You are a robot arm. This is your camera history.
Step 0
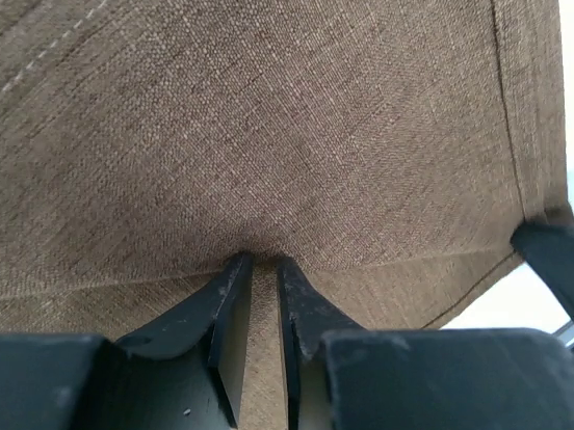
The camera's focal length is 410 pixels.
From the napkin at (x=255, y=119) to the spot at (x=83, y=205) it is 5.6 cm.
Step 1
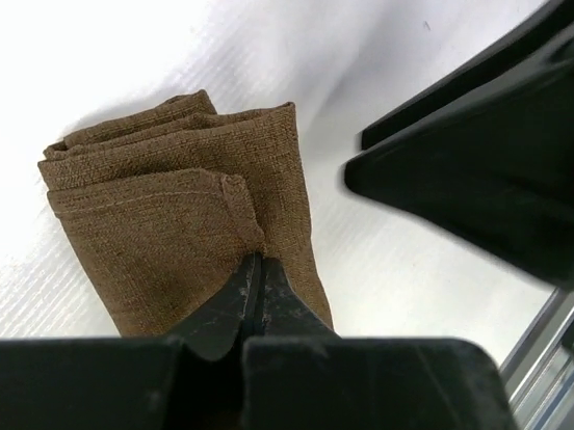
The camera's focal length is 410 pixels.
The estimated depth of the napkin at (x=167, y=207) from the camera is 14.9 cm.
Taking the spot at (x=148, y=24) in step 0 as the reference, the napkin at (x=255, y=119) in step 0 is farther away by 2.4 cm.
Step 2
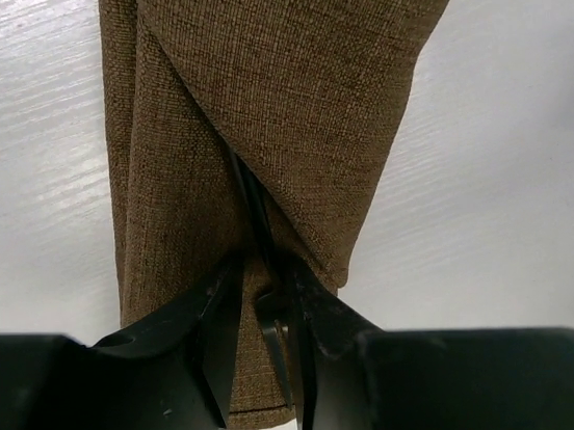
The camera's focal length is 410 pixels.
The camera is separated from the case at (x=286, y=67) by 10.5 cm.
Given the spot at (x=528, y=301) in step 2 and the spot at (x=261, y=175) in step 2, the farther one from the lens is the spot at (x=528, y=301) in step 2.
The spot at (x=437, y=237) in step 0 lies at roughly 18.6 cm from the camera.
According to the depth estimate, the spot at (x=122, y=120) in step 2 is 11.9 cm from the camera.
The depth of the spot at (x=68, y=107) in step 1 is 15.1 cm.
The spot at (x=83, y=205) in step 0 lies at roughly 11.4 cm from the camera.
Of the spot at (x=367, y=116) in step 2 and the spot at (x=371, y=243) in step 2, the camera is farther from the spot at (x=371, y=243) in step 2.
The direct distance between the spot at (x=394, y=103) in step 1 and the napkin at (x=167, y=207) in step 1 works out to 13.4 cm.
